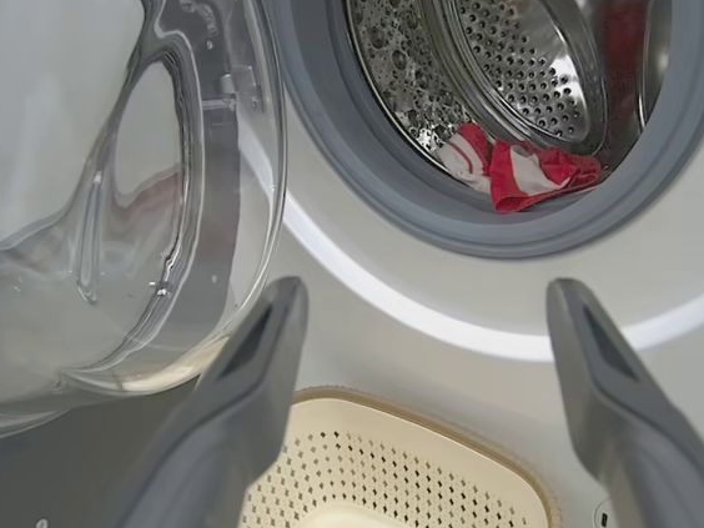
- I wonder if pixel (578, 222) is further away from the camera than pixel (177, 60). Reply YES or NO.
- YES
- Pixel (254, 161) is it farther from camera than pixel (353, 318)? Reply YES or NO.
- NO
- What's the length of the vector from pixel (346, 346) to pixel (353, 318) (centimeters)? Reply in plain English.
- The vector from pixel (346, 346) to pixel (353, 318) has a length of 3.8 cm.
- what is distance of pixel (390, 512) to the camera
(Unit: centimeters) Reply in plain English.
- Relative to the camera, pixel (390, 512) sits at a depth of 56.7 cm.
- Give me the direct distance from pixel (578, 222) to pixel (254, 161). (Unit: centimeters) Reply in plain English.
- The vector from pixel (578, 222) to pixel (254, 161) has a length of 19.6 cm.
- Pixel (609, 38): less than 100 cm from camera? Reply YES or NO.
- YES
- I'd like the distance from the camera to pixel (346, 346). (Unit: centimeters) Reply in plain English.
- In camera coordinates, pixel (346, 346) has a depth of 55.3 cm.
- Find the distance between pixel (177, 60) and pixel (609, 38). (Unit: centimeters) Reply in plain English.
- In the real scene, pixel (177, 60) and pixel (609, 38) are separated by 52.1 cm, point to point.
